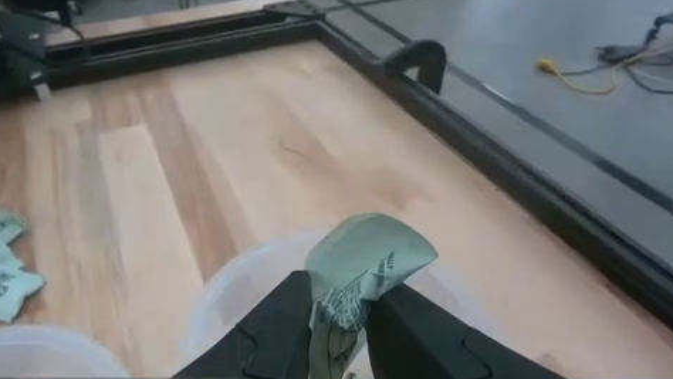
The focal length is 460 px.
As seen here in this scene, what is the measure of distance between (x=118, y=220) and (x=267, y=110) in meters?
0.183

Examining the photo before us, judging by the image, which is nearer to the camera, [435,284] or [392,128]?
[435,284]

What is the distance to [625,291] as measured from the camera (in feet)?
0.949

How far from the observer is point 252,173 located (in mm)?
361

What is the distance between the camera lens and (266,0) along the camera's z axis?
0.647 meters

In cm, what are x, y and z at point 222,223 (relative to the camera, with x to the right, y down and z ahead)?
(-8.0, 2.4, 31.6)

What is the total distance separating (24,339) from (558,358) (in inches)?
9.85

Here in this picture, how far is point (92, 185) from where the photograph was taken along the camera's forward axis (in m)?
0.341

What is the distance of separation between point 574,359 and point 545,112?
2.175 metres

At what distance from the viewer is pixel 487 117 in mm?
2170

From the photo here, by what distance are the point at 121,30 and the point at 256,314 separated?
0.562m

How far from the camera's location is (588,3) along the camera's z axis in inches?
132.09

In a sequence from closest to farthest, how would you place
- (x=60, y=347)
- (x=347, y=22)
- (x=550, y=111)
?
(x=60, y=347) → (x=550, y=111) → (x=347, y=22)

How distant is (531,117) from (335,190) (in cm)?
203.0

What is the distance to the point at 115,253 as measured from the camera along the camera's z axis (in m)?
0.289

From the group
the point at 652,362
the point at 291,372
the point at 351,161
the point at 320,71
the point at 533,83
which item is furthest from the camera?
the point at 533,83

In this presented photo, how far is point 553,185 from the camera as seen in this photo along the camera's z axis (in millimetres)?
338

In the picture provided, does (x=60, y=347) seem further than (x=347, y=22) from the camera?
No

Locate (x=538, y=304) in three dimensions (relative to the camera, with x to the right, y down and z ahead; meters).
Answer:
(0.117, 0.068, 0.279)

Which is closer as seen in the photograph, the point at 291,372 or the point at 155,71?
the point at 291,372

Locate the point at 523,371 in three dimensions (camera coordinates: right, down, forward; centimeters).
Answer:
(2.5, 2.4, 6.4)

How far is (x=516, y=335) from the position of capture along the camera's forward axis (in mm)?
261

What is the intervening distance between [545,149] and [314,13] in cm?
165.0
